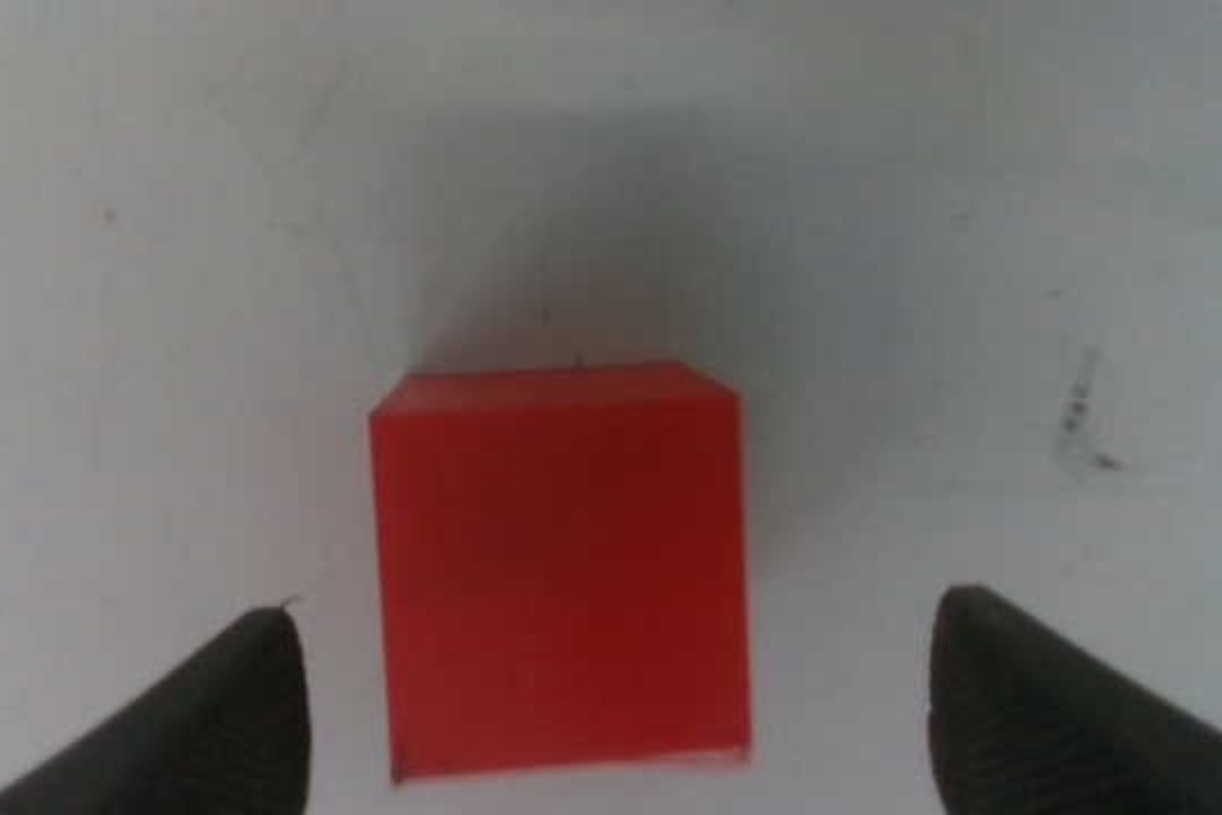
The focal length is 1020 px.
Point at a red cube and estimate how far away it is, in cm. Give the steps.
Position in the image: (555, 569)
Edge pixels: (381, 581), (742, 558)
Apparent span = √((742 − 381)² + (581 − 558)²) = 362 px
Actual span ≈ 4.6 cm
Depth = focal length × actual span ÷ apparent span = 1020 × 4.6 ÷ 362 = 13.0 cm
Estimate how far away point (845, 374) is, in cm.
18.0
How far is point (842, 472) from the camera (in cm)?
18.2
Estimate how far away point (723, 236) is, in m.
0.175
